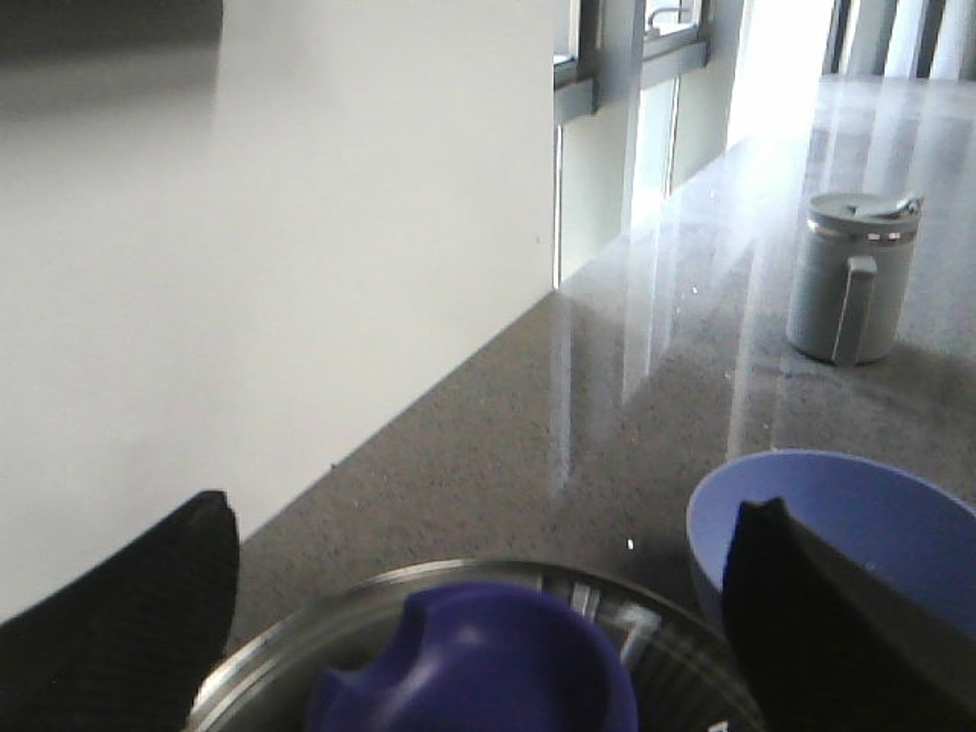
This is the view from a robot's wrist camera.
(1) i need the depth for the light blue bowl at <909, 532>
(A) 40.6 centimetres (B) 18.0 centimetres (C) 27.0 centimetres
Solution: (A)
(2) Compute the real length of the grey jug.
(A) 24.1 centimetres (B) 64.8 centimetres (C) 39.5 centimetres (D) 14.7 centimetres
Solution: (D)
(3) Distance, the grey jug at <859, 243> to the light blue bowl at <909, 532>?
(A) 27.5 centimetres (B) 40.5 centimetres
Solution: (A)
